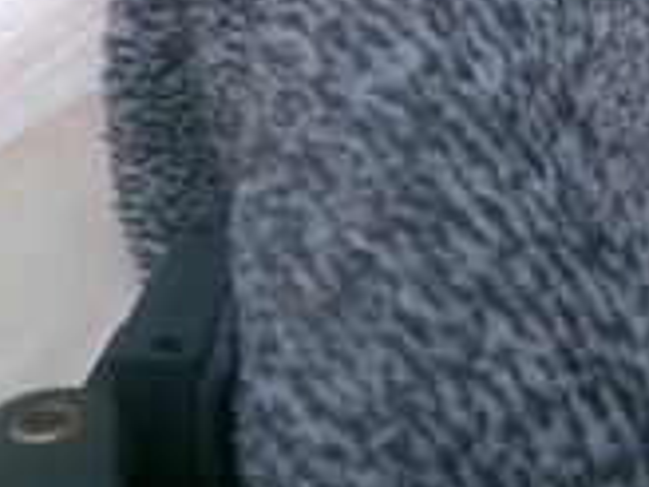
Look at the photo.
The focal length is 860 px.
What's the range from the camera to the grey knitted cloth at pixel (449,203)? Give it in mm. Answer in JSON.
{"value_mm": 69}
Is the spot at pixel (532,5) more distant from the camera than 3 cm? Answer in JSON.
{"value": true}
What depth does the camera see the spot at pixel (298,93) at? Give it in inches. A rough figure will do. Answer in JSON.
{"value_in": 3}
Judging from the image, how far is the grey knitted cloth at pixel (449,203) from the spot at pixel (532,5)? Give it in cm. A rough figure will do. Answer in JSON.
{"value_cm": 2}
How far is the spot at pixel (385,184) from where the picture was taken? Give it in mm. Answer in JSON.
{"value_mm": 71}
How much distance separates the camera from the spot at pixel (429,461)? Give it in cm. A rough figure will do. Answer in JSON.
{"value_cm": 6}
